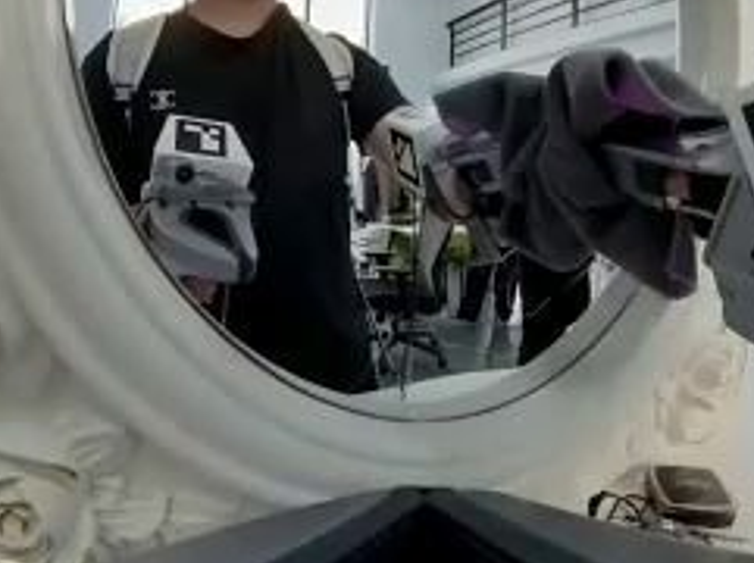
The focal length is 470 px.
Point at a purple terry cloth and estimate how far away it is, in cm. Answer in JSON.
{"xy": [567, 214], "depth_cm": 28.2}
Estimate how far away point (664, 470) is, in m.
0.362
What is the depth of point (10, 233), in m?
0.139
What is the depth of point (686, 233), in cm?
24.5
